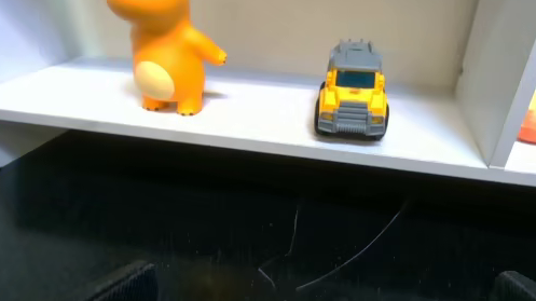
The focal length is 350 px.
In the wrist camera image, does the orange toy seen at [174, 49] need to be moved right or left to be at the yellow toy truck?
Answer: right
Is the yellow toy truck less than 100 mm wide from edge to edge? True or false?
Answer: true
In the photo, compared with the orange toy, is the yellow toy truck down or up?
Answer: down
